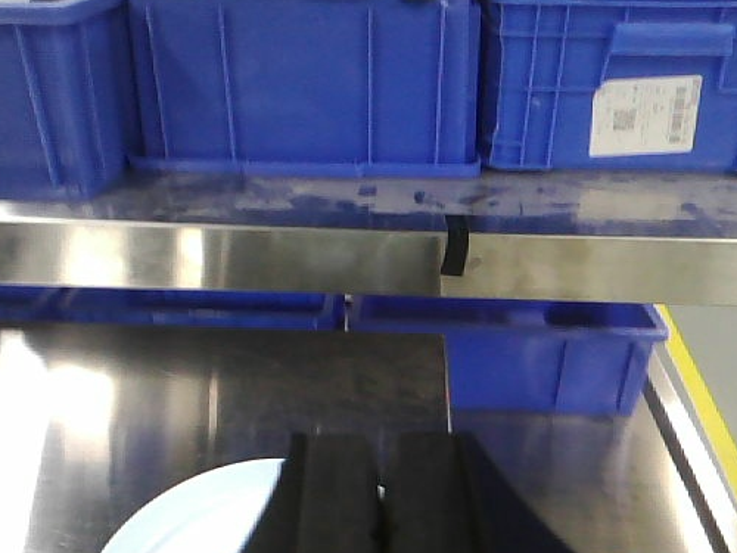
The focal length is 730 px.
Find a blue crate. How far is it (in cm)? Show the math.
Position in the image: (333, 84)
Edges: (137, 82), (476, 82)
Span in the image = 476 - 137 = 339 px
Actual span: about 32.5 cm
Depth = focal length * actual span / span in the image = 730 * 32.5 / 339 = 70.0 cm
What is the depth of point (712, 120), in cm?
70.8
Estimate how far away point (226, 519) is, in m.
0.43
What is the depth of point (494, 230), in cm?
56.9
